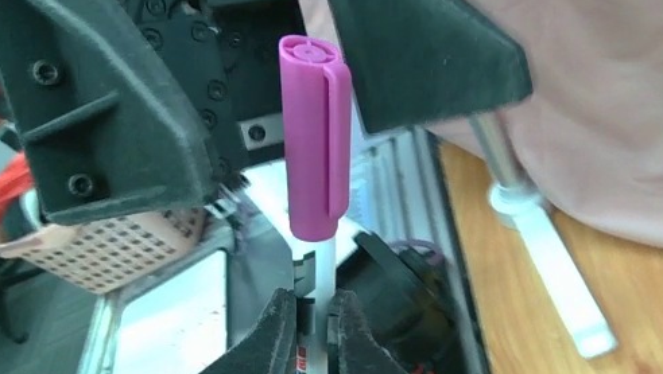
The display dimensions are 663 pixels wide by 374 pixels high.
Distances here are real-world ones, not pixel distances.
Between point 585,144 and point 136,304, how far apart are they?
66.4cm

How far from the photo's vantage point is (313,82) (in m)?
0.108

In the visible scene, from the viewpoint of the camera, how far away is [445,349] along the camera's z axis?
1.700 ft

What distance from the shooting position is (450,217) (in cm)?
63.2

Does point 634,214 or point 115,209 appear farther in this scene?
point 634,214

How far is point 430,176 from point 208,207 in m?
0.324

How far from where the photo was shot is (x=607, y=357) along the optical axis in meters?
0.447

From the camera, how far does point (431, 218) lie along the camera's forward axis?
643 millimetres

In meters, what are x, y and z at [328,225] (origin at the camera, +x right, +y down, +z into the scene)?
(-0.001, 0.008, 0.124)

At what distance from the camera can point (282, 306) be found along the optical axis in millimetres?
127

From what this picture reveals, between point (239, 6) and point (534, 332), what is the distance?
1.357 ft

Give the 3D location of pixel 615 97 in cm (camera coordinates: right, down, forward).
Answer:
(22.1, -7.0, 45.1)

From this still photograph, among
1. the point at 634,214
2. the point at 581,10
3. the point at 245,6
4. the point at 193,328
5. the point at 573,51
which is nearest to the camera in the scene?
the point at 245,6

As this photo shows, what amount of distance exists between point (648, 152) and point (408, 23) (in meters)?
0.393

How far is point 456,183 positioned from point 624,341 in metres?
0.262

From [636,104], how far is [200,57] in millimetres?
385

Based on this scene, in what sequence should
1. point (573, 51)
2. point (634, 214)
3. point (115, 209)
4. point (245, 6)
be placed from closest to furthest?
point (115, 209) → point (245, 6) → point (573, 51) → point (634, 214)

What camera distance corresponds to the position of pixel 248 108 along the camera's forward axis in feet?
0.617

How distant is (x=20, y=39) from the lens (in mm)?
148

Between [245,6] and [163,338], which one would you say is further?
[163,338]

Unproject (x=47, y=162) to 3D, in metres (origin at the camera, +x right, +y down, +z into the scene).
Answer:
(-0.072, -0.006, 0.149)

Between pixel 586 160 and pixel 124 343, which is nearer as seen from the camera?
pixel 586 160

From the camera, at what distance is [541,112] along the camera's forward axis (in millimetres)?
496
